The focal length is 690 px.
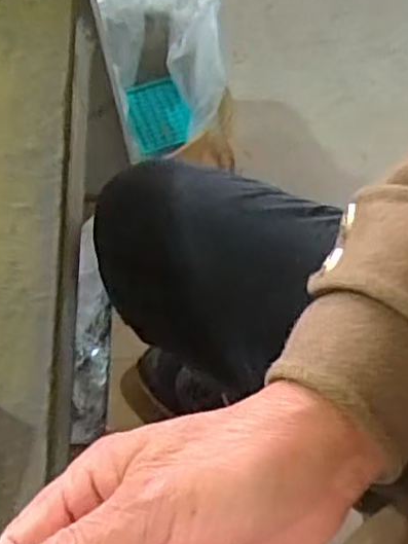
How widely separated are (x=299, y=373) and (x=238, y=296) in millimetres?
226

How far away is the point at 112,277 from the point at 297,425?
0.979ft

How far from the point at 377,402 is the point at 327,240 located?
0.239 metres

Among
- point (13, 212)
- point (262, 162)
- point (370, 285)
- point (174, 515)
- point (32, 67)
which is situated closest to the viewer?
point (174, 515)

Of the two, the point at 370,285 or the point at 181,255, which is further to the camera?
the point at 181,255

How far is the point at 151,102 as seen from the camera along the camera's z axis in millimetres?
1088

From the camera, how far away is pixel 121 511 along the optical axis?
22.4 cm

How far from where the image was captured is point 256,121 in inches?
51.94

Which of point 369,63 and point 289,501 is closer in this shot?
point 289,501

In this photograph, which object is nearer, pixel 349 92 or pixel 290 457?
pixel 290 457

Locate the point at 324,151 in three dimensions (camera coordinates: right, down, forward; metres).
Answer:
(0.221, -0.220, 1.284)

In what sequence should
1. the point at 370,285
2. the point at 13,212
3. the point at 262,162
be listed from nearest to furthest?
the point at 370,285
the point at 13,212
the point at 262,162

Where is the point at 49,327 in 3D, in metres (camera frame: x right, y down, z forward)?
(-0.079, 0.028, 0.353)

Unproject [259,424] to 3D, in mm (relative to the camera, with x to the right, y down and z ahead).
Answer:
(19, 52, 236)

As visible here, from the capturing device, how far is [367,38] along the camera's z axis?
1.417m

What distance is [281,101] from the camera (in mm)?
1345

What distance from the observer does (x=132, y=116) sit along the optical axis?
1054 millimetres

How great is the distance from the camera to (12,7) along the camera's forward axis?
474 millimetres

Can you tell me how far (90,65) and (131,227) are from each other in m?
0.239

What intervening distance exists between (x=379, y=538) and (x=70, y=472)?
167 mm

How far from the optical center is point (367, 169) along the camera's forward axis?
1261 millimetres

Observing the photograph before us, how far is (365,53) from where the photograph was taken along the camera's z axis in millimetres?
1393

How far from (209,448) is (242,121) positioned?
1.141 m
